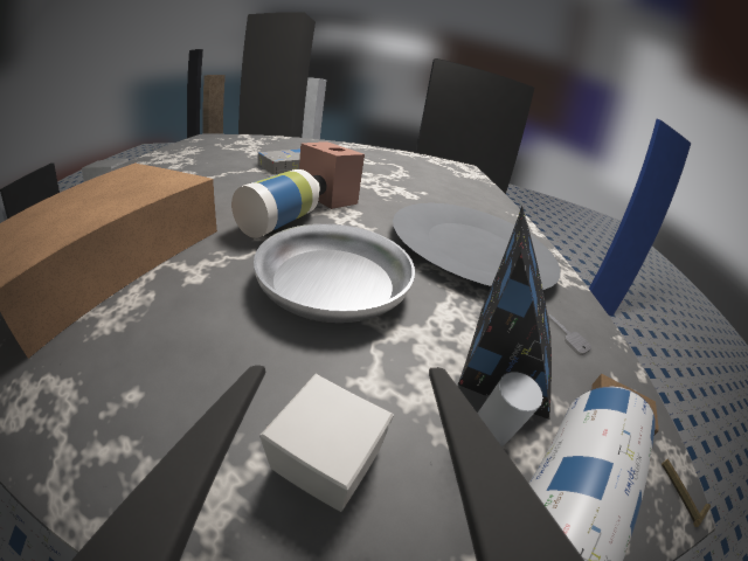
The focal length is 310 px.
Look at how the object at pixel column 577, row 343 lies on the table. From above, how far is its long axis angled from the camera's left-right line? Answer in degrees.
About 67 deg.
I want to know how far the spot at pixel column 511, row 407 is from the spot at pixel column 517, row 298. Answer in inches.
About 2.4in.
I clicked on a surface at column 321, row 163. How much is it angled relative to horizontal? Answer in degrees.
About 90 deg.
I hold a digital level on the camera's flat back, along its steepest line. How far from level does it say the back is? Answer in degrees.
About 56 deg.
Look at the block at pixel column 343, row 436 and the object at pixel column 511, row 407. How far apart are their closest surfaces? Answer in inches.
About 2.4in.
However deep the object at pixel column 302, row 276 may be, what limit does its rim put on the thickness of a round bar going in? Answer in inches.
About 5.5in.
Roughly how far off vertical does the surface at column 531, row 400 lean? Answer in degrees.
About 90 deg.
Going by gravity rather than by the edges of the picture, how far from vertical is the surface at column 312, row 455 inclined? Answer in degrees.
About 90 deg.
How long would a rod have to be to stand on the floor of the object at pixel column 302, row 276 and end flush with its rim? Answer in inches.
About 0.9in.
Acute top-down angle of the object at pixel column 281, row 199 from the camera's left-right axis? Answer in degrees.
About 64 deg.
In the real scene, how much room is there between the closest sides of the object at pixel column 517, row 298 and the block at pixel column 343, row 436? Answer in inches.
About 3.1in.
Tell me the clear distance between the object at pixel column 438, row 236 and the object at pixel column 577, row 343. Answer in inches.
About 1.1in.
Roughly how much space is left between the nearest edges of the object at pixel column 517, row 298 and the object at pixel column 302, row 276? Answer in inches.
About 2.6in.
